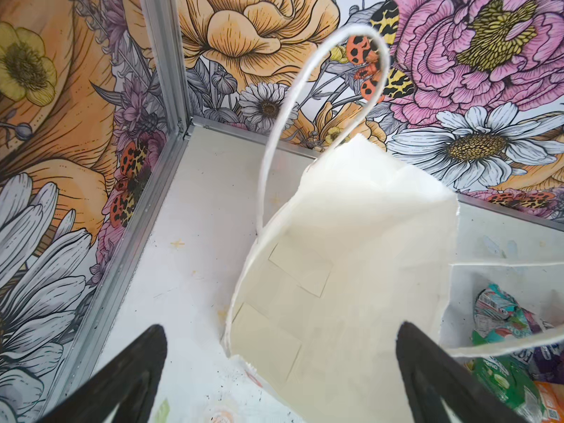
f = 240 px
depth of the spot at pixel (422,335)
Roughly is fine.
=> 8 cm
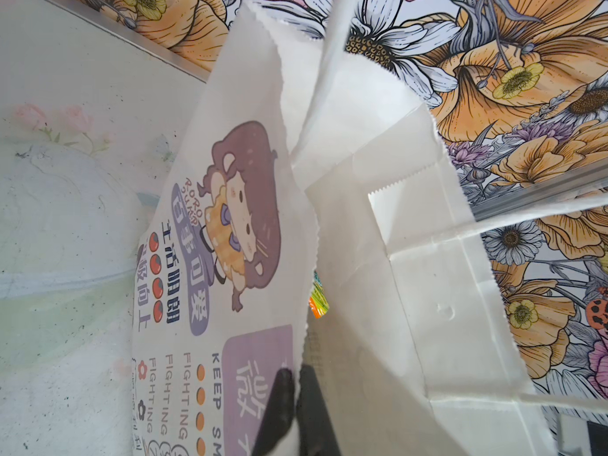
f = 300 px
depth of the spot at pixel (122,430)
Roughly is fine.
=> 26 cm
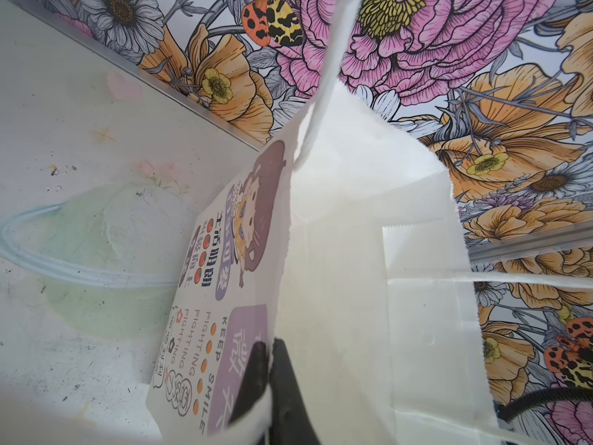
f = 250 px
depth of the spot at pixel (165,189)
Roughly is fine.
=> 36 cm
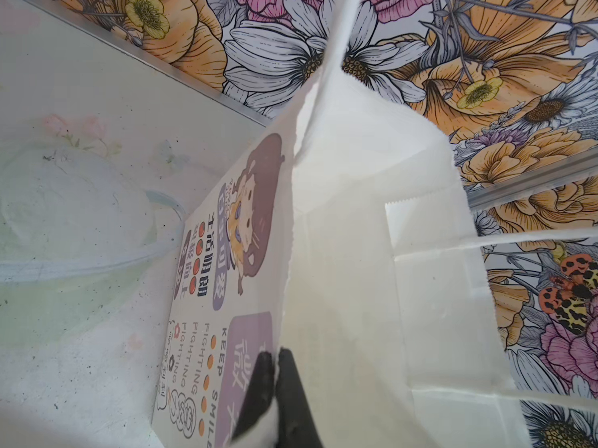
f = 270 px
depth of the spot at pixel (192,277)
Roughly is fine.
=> 23 cm
